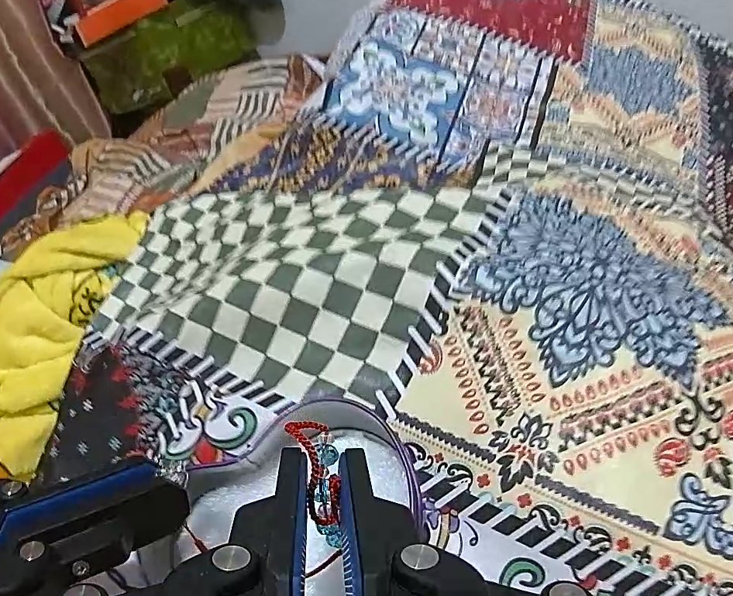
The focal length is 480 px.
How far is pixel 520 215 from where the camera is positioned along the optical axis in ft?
0.754

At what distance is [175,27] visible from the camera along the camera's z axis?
122.0 cm

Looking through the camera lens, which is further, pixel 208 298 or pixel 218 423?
pixel 208 298

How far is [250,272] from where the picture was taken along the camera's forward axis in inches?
8.88

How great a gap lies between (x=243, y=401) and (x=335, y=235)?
92 mm

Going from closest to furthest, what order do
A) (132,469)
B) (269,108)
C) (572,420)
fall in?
(132,469) < (572,420) < (269,108)

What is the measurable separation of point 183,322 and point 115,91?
5.159 ft

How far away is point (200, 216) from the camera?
331 millimetres

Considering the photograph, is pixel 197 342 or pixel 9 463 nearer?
pixel 197 342

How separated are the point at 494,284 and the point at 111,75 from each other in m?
1.618

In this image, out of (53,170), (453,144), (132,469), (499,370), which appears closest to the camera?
(132,469)

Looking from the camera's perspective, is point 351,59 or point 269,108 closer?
point 351,59

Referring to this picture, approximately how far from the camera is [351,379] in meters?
0.198

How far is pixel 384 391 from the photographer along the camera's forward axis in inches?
7.64

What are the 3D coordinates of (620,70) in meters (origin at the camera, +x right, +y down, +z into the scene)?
(0.283, -0.254, 0.432)

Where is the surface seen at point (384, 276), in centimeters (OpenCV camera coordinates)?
(0.8, -1.0, 21.0)

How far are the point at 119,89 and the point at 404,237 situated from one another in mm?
1576

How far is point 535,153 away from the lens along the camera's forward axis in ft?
1.228

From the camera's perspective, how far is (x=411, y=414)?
0.609 feet

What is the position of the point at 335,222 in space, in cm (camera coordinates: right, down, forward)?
(-1.5, -3.9, 24.3)

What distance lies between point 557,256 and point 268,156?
30.5 cm

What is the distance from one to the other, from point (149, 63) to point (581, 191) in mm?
1396

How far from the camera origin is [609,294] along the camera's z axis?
0.596 feet
